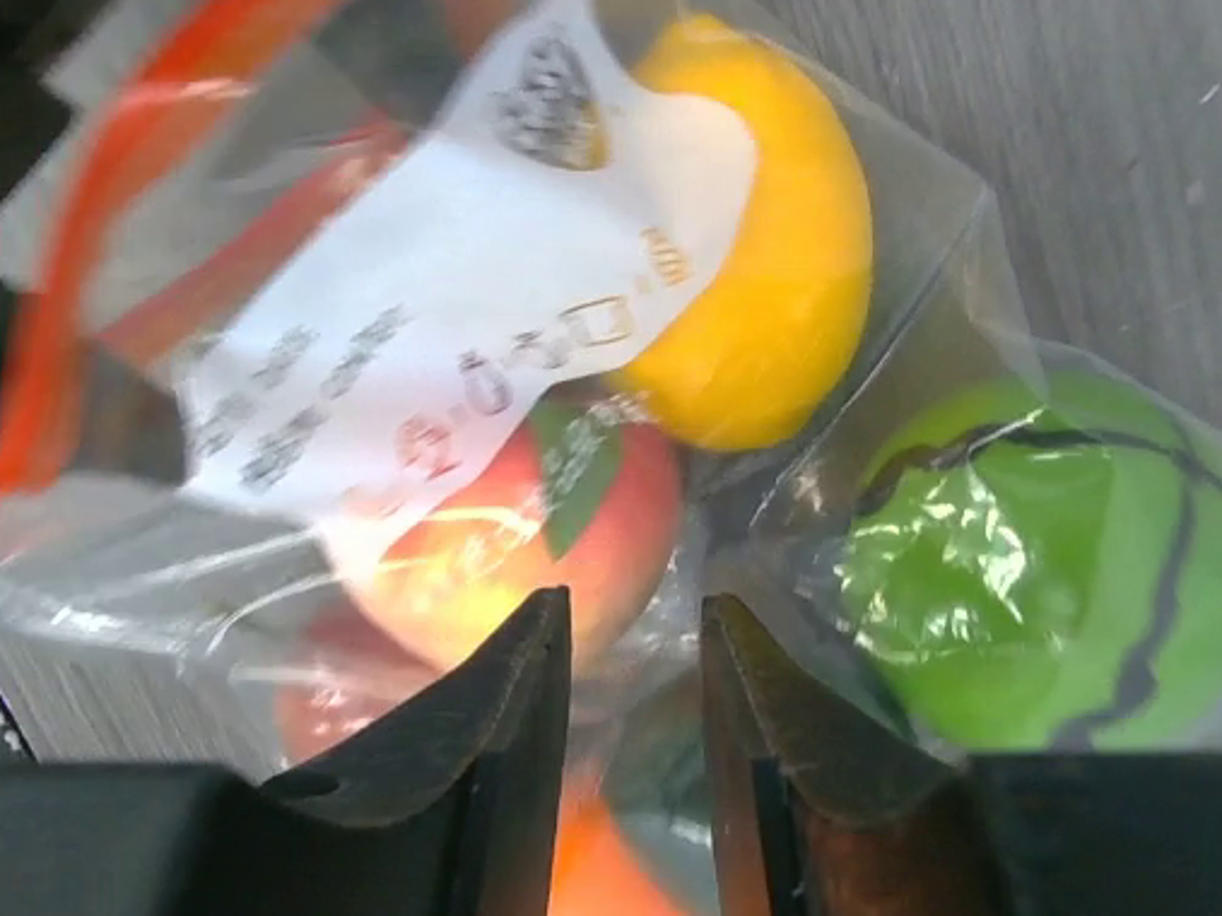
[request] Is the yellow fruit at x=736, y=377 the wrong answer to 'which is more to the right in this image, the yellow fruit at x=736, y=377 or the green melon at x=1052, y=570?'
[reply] Yes
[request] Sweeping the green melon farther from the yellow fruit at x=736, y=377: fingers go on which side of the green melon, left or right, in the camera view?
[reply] Left
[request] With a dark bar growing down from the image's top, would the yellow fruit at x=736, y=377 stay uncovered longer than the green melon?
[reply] No
